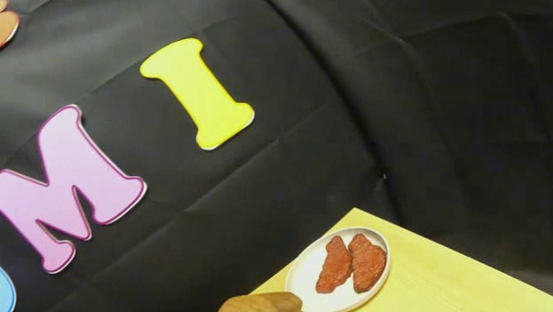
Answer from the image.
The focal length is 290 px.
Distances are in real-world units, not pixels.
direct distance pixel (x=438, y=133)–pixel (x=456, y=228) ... 36.5 cm
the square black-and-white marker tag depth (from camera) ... not visible
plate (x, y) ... (x=338, y=273)
